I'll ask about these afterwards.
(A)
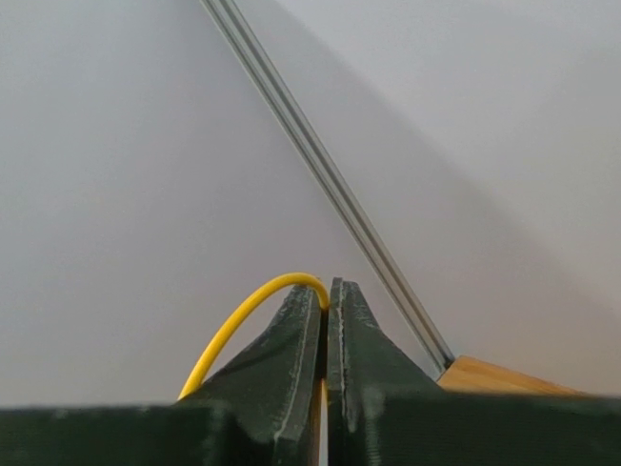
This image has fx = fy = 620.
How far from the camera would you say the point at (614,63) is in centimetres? 53.8 centimetres
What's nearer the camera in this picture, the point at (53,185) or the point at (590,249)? the point at (590,249)
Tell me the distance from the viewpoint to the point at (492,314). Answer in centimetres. 97.9 centimetres
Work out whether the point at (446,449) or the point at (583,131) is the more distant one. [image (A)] the point at (583,131)
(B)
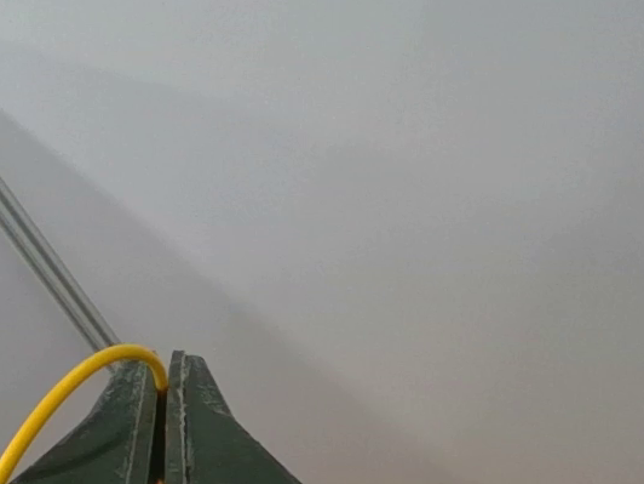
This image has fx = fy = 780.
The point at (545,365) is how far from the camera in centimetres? 70.5 centimetres
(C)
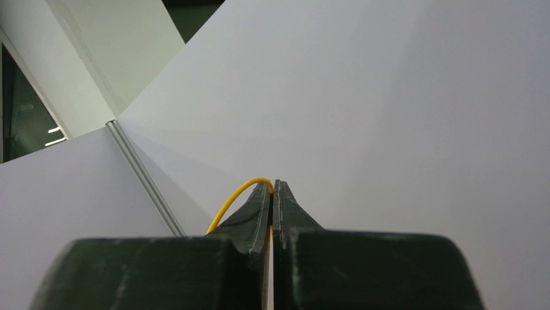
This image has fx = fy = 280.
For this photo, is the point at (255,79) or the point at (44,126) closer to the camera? the point at (255,79)
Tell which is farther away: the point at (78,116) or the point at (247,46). the point at (78,116)
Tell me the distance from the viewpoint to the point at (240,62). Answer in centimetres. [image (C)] 57.7 centimetres
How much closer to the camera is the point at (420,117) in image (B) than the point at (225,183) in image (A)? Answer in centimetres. 36.4 centimetres
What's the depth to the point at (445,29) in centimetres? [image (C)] 35.8 centimetres
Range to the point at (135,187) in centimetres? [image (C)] 104.1 centimetres
